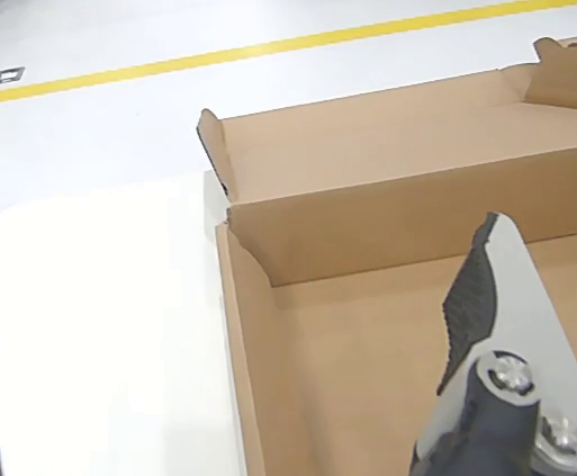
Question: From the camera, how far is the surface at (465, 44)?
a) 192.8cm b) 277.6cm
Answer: a

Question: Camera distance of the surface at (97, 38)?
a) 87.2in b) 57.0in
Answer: a

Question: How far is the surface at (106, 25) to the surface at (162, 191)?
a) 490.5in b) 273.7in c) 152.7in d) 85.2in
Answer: d

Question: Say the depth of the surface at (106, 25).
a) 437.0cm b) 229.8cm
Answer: b

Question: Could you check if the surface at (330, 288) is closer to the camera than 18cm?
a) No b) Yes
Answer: a

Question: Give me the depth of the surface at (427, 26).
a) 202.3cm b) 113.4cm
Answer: a

